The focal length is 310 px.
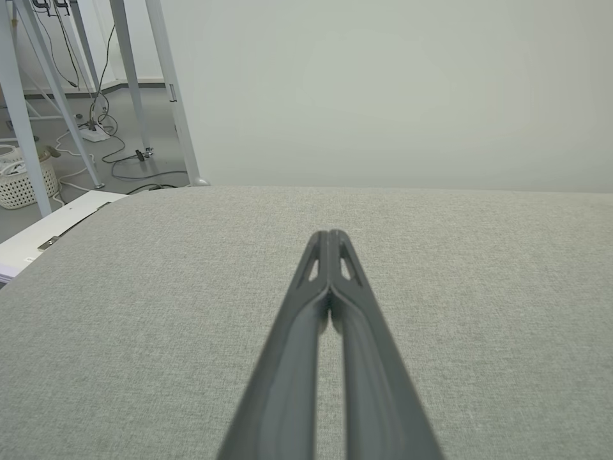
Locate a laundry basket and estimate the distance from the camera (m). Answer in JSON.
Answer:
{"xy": [14, 179], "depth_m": 1.116}

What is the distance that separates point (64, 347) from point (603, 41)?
2.699ft

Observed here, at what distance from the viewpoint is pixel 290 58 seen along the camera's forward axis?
55.8 cm

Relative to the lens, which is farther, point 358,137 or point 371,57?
point 358,137

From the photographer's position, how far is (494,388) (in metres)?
0.20

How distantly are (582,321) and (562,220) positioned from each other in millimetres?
172

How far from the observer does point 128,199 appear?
1.566ft

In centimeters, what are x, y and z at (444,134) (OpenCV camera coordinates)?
(27.4, -19.0, 60.0)

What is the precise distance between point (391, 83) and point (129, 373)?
1.886 feet

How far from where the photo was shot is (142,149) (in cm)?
158.5

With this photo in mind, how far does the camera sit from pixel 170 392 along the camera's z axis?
0.22 metres

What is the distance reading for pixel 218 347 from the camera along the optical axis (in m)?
0.24

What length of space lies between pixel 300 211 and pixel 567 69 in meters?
0.53

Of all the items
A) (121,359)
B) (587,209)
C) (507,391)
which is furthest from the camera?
(587,209)

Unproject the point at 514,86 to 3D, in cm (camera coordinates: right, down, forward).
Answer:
(37.3, -25.8, 52.8)

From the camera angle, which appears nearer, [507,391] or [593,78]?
[507,391]

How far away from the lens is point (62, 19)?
1.87 m

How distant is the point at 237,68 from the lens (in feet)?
1.92
